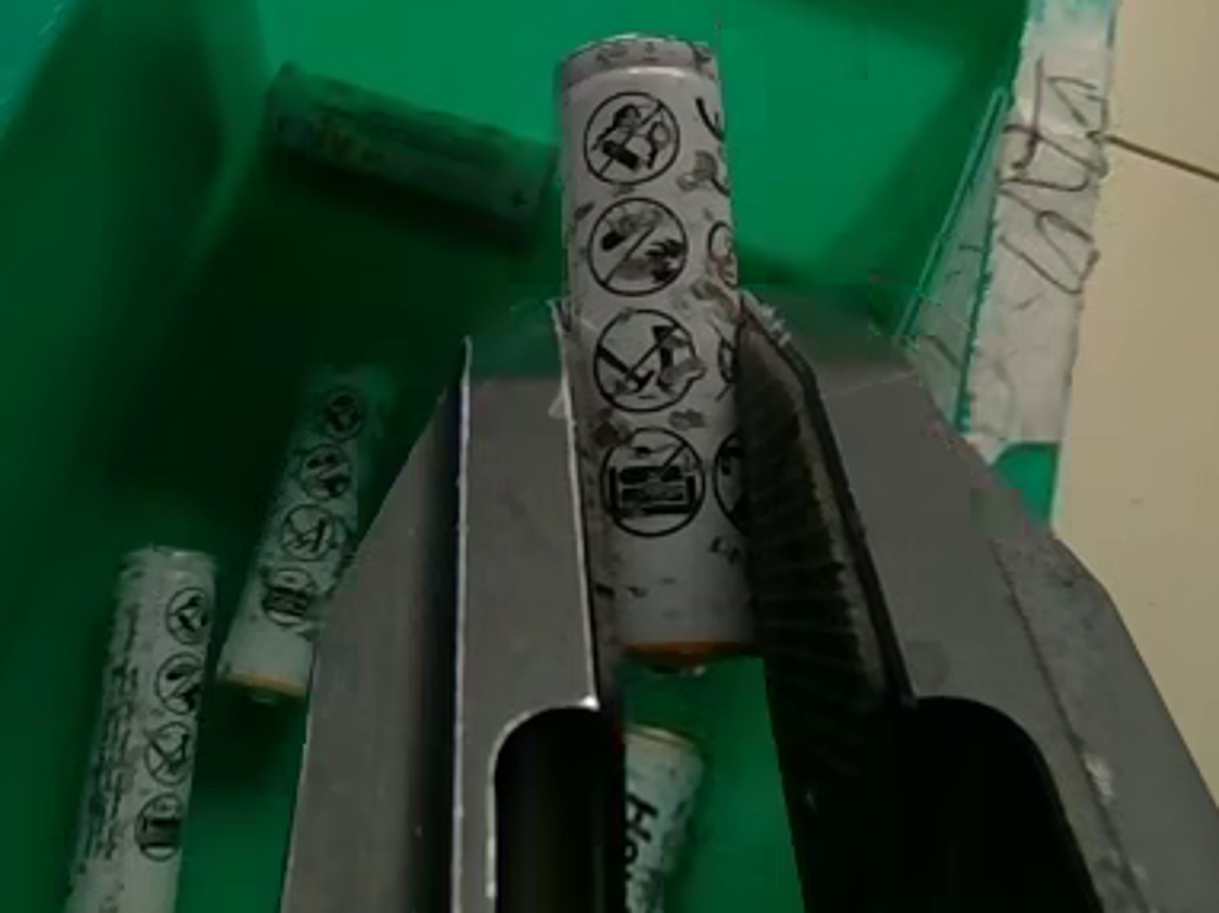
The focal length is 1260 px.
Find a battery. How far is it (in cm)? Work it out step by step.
Position in the image: (138, 780)
Opposite edges: (101, 737), (192, 751)
Size in the image = √((192 − 101)² + (751 − 737)²) = 92 px
Actual size ≈ 1.2 cm
Depth = focal length × actual size / size in the image = 1260 × 1.2 / 92 = 16.4 cm
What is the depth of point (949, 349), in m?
0.13
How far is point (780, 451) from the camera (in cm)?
7.7
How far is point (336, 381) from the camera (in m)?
0.19
